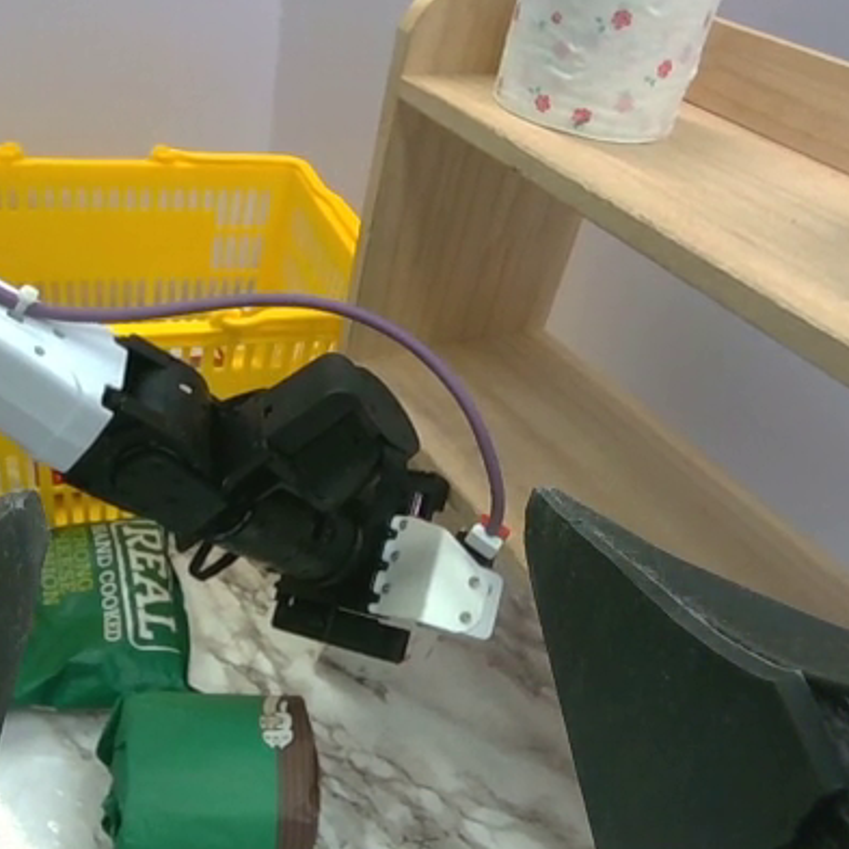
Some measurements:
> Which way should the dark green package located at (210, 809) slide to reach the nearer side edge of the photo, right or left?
Left.
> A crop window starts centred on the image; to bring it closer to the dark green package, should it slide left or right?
Left.
